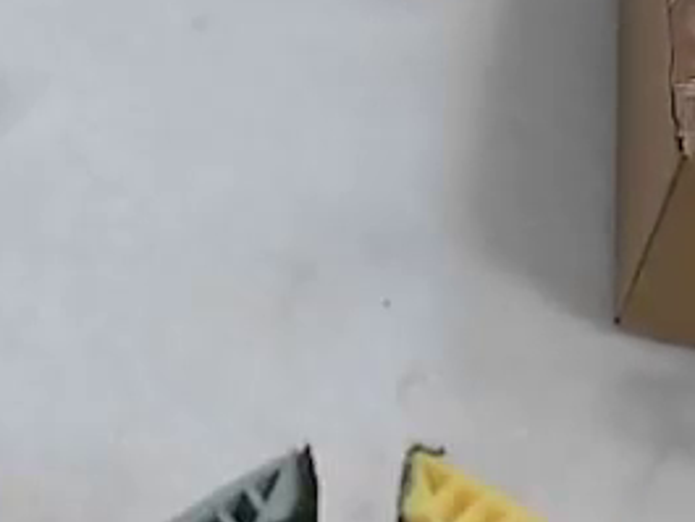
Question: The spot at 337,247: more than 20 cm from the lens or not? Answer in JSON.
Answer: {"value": true}

